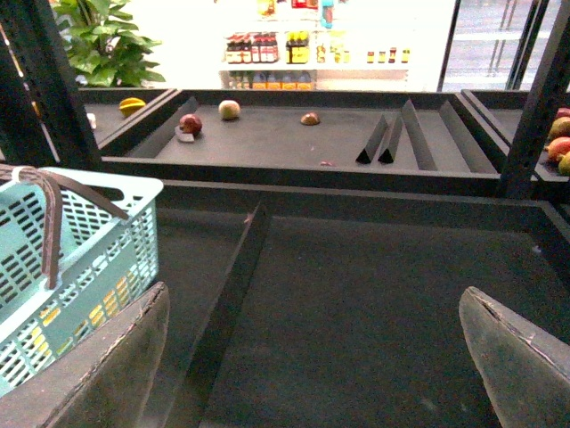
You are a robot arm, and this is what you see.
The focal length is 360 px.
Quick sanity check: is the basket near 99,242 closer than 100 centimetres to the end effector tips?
yes
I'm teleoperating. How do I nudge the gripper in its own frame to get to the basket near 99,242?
left: 24.1 centimetres, then down: 17.6 centimetres, then forward: 28.9 centimetres
